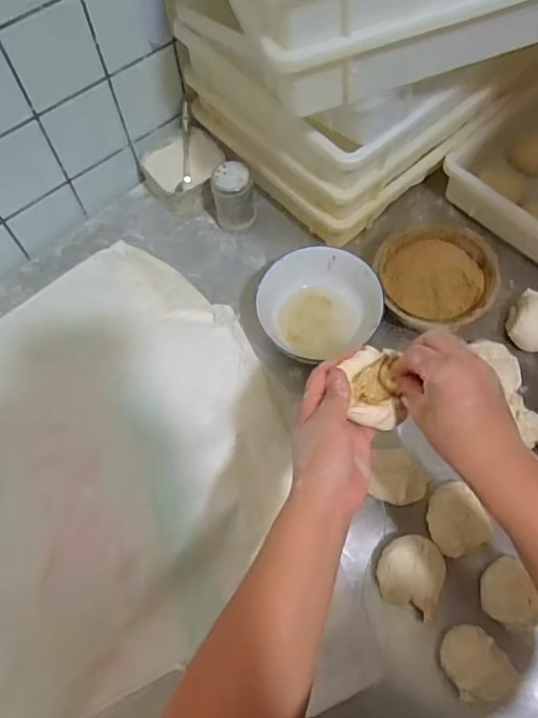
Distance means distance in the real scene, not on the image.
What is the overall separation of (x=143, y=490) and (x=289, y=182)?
0.413 meters

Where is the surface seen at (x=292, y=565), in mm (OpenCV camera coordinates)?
(16, 141, 369)

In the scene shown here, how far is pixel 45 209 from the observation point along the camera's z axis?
2.374 ft

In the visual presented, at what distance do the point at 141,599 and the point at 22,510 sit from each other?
0.509 ft

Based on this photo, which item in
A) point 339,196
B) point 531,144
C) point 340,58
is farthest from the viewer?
point 531,144

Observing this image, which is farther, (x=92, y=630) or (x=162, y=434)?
(x=162, y=434)

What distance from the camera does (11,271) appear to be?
2.426ft

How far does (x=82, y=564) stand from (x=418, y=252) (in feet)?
1.697

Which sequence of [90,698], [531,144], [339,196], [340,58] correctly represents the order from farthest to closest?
[531,144]
[339,196]
[90,698]
[340,58]

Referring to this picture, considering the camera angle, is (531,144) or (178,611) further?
(531,144)

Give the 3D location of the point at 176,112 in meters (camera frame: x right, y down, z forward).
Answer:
(-0.130, -0.348, 0.760)

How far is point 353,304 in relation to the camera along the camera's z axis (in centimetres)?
65.6

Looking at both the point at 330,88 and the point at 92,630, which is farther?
the point at 92,630

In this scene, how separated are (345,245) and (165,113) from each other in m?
0.312

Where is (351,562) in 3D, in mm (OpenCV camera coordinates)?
(87, 215, 568)

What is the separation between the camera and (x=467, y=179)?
2.268 ft

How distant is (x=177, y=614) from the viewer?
53.9 centimetres

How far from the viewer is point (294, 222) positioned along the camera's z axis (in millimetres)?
748

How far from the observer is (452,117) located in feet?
2.178

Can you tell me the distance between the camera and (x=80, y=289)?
714 mm

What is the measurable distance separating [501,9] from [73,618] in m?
0.689

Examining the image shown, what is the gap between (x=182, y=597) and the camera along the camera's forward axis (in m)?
0.543

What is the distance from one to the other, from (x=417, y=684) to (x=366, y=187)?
0.522 m
